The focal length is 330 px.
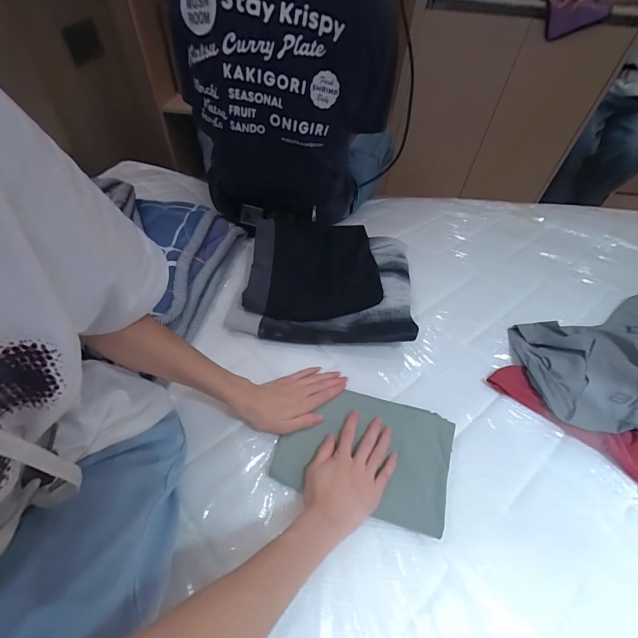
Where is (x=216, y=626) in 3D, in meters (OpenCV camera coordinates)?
(-0.076, 0.226, 0.240)

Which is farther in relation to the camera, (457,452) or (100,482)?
(457,452)

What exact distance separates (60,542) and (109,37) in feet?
4.58

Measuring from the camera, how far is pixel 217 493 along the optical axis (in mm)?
454

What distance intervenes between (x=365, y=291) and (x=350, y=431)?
9.67 inches

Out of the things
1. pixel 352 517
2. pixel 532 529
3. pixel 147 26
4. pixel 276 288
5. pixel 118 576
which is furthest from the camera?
pixel 147 26

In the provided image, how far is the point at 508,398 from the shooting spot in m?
0.54

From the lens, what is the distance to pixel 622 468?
0.47 meters

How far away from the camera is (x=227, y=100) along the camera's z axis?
0.59 m

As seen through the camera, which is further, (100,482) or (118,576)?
(100,482)

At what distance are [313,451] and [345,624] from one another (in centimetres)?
18.6

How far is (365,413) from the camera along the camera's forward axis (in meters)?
0.50

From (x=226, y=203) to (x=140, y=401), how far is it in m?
0.59

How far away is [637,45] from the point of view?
3.341 feet

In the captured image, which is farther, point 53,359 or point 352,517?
point 352,517

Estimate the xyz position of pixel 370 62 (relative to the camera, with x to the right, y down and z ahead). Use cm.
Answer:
(10.8, -53.7, 68.4)

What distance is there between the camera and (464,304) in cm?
68.6

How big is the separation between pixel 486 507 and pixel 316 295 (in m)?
0.42

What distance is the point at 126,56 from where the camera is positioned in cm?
109.9

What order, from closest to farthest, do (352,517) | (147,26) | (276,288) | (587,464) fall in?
(352,517), (587,464), (276,288), (147,26)

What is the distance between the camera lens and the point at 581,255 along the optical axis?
77.7 centimetres

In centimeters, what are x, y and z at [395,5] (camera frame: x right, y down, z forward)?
(10.3, -42.3, 44.0)

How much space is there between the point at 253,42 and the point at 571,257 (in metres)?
0.80
